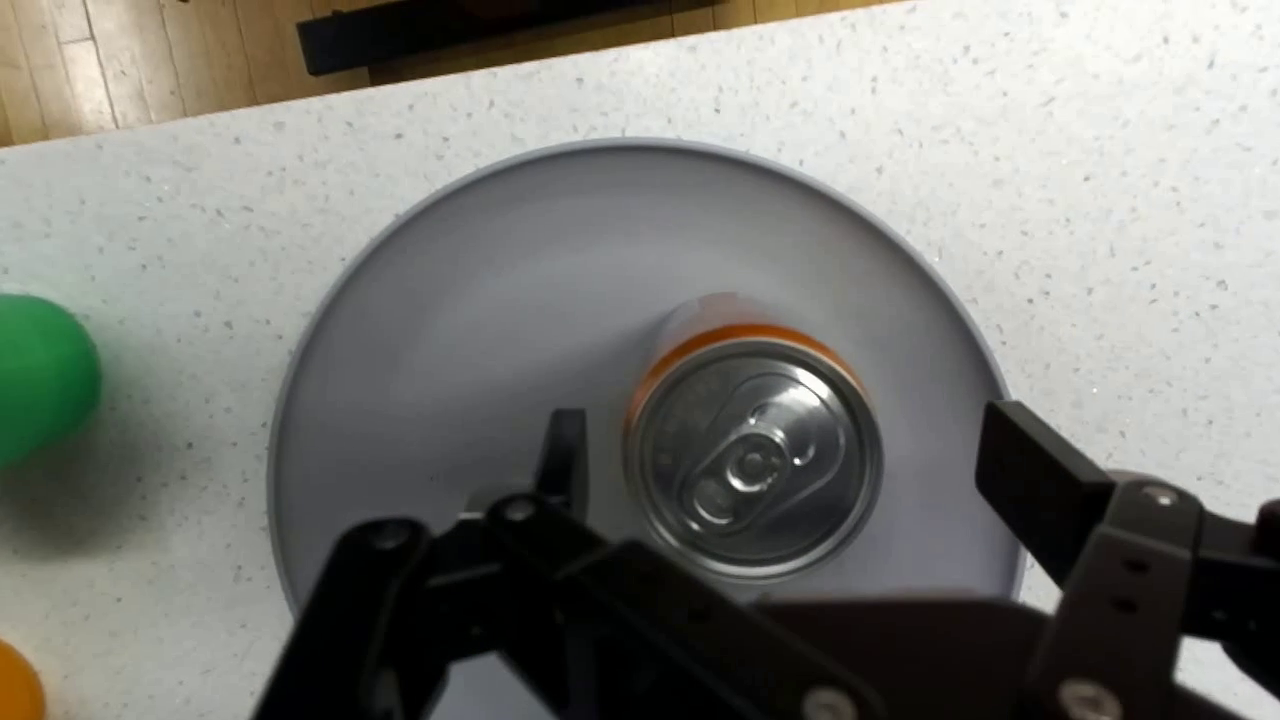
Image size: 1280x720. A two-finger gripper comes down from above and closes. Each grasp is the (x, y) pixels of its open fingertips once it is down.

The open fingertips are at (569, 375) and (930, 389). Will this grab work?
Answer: Yes

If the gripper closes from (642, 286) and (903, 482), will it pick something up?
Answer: Yes

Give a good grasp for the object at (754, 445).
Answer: [[596, 440], [900, 396]]

